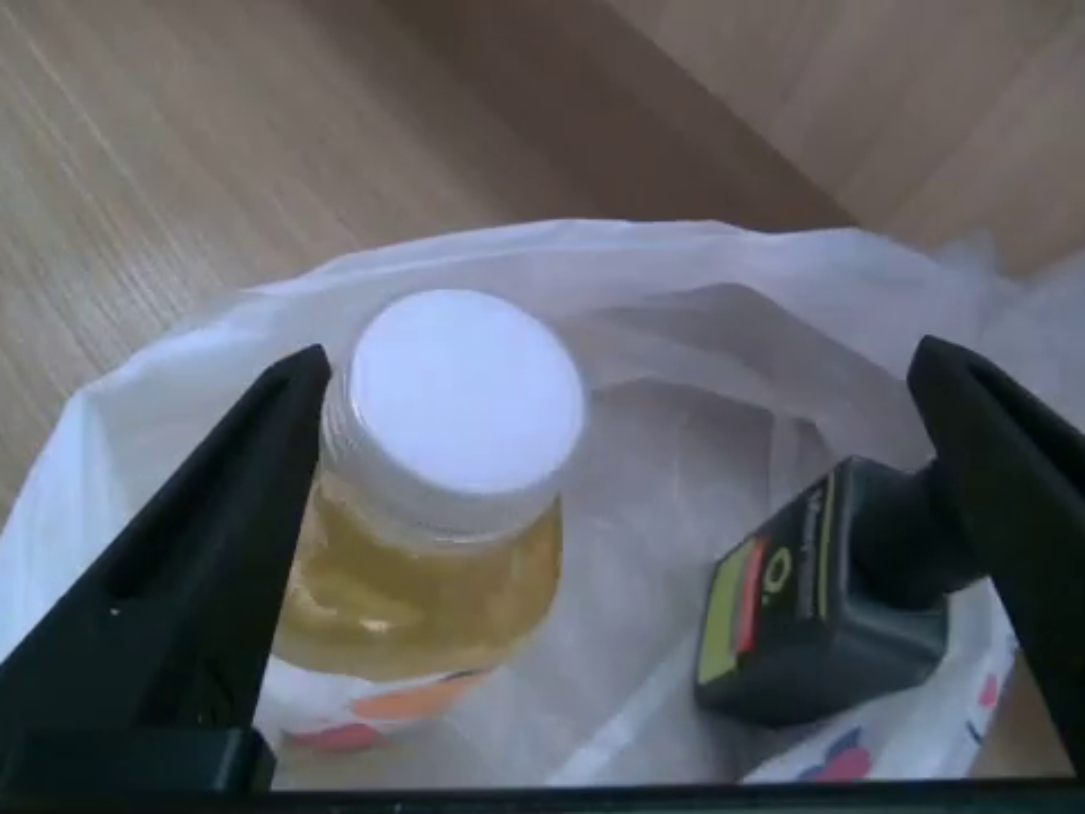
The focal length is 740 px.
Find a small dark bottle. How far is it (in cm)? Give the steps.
Location: (826, 618)
Edges: (784, 509), (868, 699)
Size in the image = sqrt((868 - 784)^2 + (699 - 509)^2) = 208 px
Physical size: about 5.9 cm
Distance from the camera = focal length * physical size / size in the image = 740 * 5.9 / 208 = 21.0 cm
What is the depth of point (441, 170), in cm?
38.5
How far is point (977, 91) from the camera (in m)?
0.358
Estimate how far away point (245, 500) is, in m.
0.090
